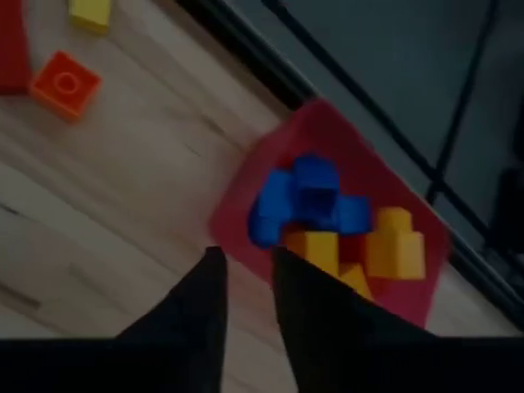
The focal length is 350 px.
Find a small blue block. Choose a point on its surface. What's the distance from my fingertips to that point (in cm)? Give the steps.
Where the fingertips would meet: at (252, 261), depth ≈ 11.0 cm
Small blue block: at (354, 212), depth ≈ 30.4 cm
Ahead = object depth − fingertip depth = 30.4 − 11.0 = 19.4 cm
Right of the fingertips ≈ 10.6 cm
Down from the fingertips ≈ -0.8 cm
Distance = √(ahead² + right² + down²) = √(19.4² + 10.6² + (-0.8)²) = 22.1 cm
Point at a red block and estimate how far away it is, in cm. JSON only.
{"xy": [2, 69], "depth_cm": 20.7}
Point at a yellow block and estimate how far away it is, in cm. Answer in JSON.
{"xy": [312, 245], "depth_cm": 27.9}
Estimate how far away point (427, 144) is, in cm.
191.2
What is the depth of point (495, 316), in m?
0.45
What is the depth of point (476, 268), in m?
0.42
